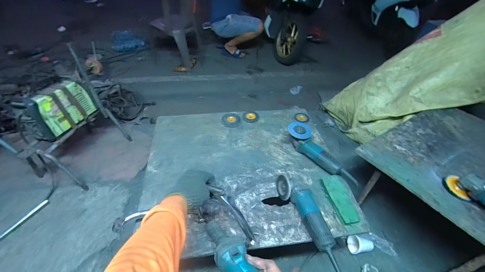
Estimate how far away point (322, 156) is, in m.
0.85
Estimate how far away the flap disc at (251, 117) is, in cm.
108.7
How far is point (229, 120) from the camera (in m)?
1.06
